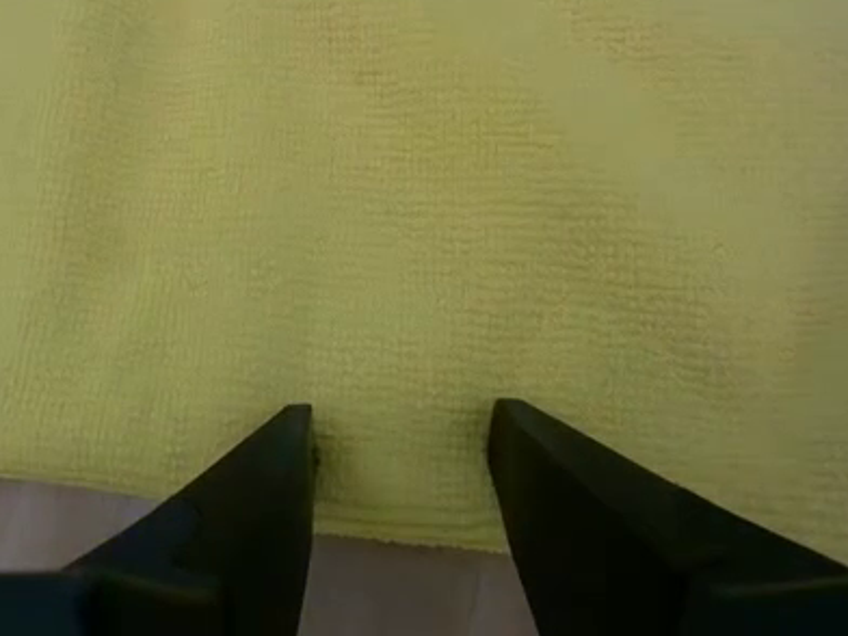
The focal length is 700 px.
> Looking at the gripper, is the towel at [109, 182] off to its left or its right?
left
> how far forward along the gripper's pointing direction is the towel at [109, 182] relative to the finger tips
1.2 in
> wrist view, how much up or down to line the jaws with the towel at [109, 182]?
up: 1.4 in
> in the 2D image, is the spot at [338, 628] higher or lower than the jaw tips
lower
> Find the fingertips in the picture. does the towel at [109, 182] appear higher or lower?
higher
